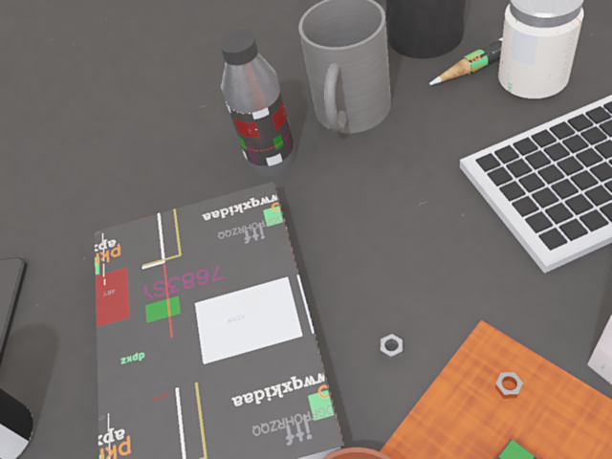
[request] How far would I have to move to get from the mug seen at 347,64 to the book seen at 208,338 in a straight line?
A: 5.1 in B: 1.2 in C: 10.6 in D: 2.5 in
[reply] C
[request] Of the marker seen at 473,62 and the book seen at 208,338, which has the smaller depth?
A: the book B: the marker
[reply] A
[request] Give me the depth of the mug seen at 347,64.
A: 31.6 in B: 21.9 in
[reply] B
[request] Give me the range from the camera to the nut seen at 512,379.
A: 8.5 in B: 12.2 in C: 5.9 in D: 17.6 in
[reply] D
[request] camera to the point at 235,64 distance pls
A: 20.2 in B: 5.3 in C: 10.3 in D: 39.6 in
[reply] A
